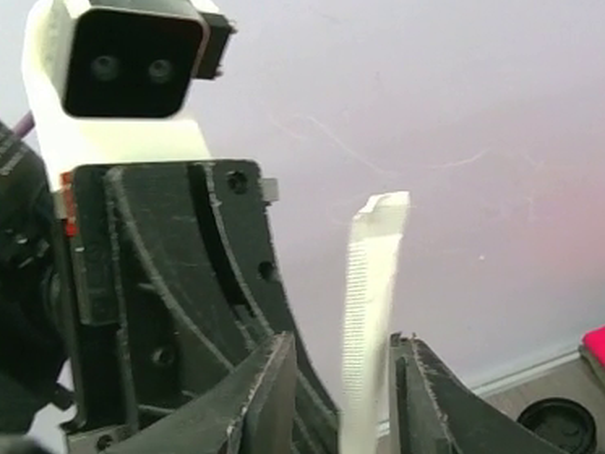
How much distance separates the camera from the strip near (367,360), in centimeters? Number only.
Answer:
14.1
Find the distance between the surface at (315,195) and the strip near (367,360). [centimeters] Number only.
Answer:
54.7
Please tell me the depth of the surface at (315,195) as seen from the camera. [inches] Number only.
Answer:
26.9
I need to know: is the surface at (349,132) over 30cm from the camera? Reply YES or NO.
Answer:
YES
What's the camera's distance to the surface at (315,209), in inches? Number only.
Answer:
27.2
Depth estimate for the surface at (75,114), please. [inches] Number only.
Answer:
8.5
